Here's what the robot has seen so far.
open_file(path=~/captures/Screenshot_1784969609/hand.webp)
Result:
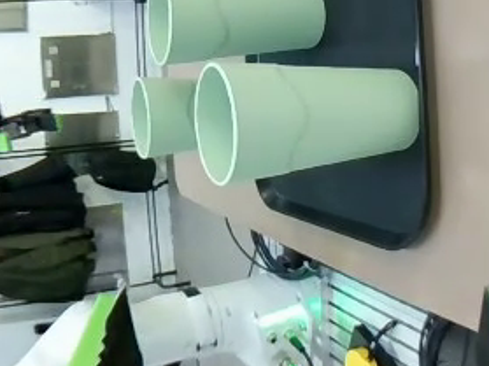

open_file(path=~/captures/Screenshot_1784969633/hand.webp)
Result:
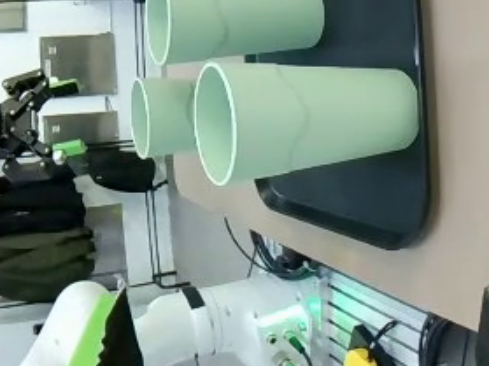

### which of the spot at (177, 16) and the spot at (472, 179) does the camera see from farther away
spot at (177, 16)

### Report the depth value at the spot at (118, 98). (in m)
4.24

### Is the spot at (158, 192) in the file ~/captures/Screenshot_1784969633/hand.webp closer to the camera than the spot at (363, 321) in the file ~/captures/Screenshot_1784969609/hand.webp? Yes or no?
no

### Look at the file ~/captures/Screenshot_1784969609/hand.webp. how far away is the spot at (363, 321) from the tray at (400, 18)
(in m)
0.51

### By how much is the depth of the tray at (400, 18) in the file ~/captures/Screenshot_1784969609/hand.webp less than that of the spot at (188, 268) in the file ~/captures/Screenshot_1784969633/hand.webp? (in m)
3.73

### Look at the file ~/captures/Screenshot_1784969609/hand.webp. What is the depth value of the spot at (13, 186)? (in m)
3.74

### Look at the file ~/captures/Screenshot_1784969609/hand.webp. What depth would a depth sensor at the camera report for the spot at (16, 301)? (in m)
4.07

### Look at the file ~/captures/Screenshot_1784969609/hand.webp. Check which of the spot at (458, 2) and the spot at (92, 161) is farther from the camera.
spot at (92, 161)

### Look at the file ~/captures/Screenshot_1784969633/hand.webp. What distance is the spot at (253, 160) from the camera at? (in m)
0.42

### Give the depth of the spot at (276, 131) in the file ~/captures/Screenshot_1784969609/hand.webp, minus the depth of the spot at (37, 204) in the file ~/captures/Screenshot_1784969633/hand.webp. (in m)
-3.41

